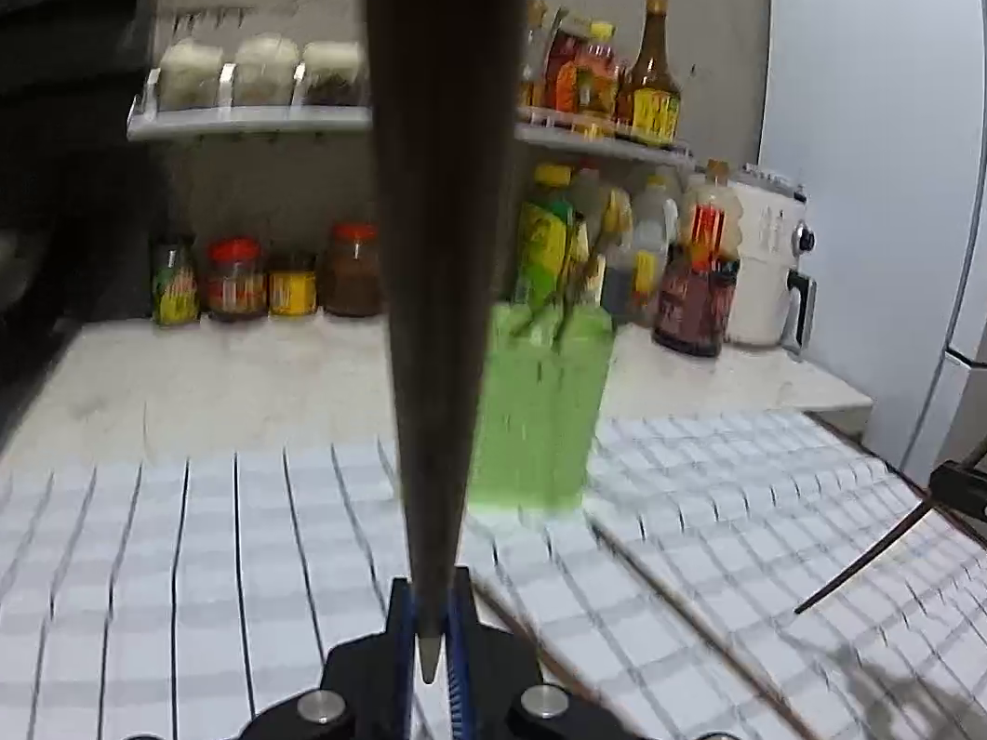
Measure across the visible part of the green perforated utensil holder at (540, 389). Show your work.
Real span ≈ 15.3 cm
Opposite edges: (527, 507), (555, 307)
Apparent span = √((555 - 527)² + (507 - 307)²) = 202 px
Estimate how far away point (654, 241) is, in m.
0.805
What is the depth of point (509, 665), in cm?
8.6
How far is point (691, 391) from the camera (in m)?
0.655
